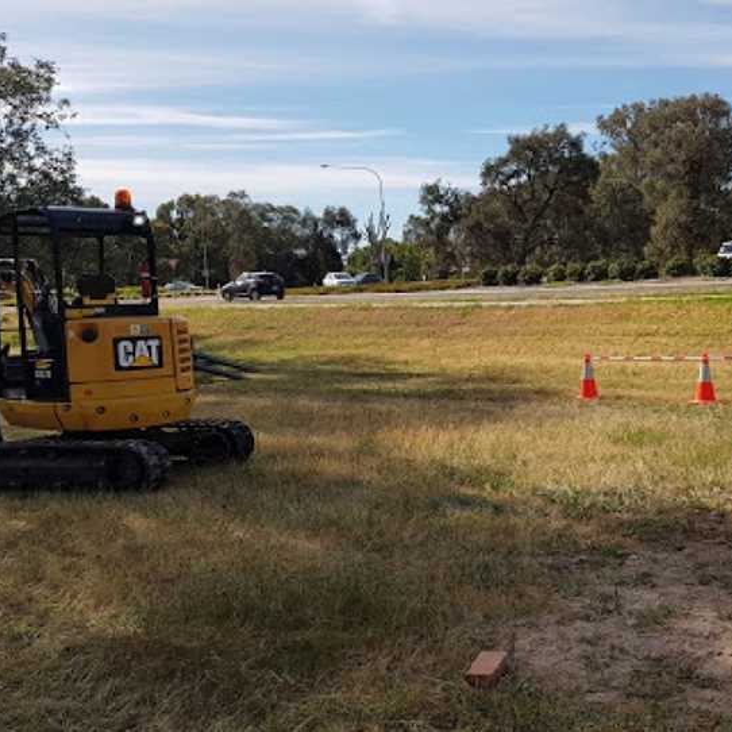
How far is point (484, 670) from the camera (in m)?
4.871
